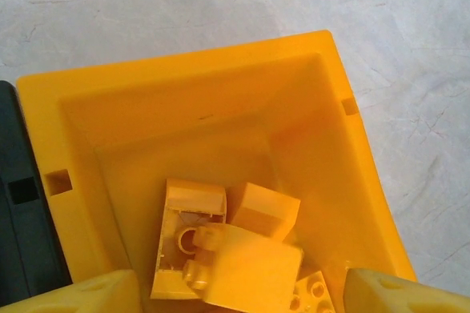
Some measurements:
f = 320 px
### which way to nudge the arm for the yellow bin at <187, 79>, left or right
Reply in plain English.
The yellow bin at <187, 79> lies to the gripper's left.

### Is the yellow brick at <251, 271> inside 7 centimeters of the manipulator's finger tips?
Yes

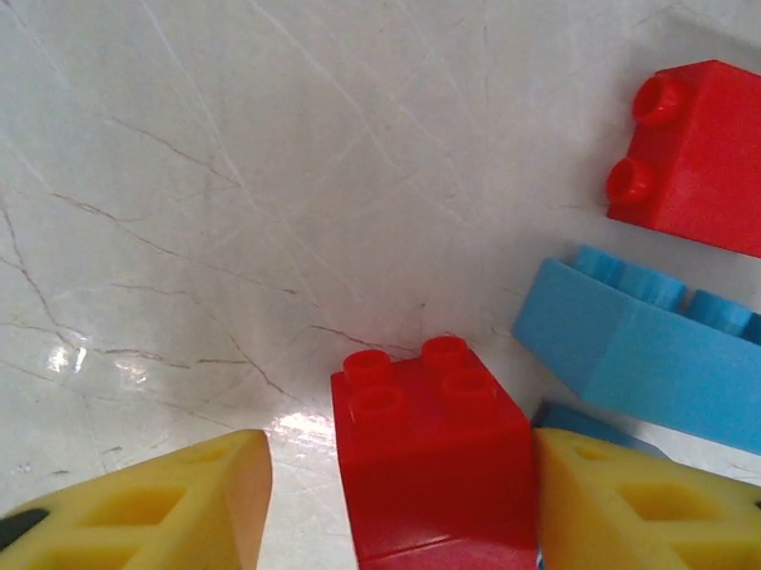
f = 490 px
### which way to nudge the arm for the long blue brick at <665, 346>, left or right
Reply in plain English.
The long blue brick at <665, 346> lies to the gripper's right.

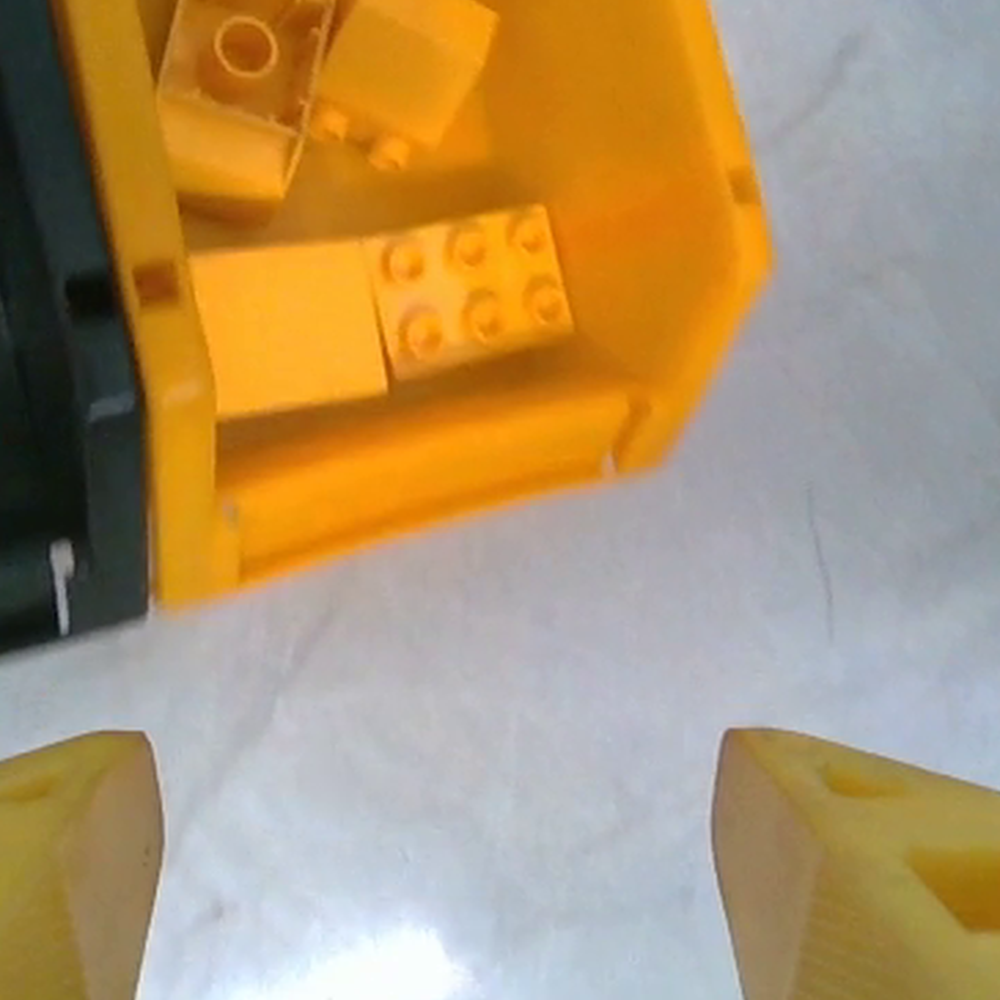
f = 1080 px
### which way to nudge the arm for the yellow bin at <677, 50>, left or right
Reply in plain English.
The yellow bin at <677, 50> lies to the gripper's right.

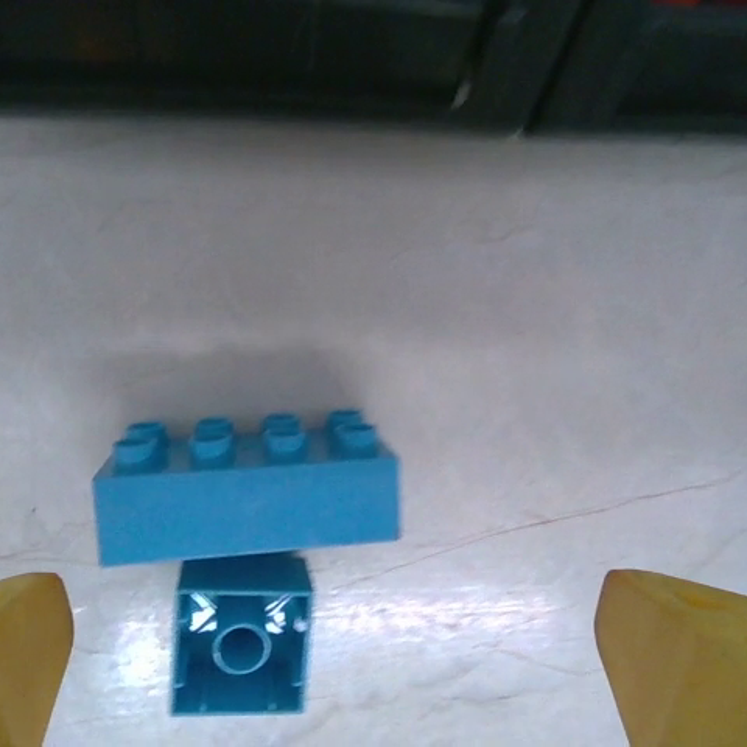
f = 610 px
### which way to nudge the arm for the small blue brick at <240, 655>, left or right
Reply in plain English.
The small blue brick at <240, 655> lies to the gripper's left.

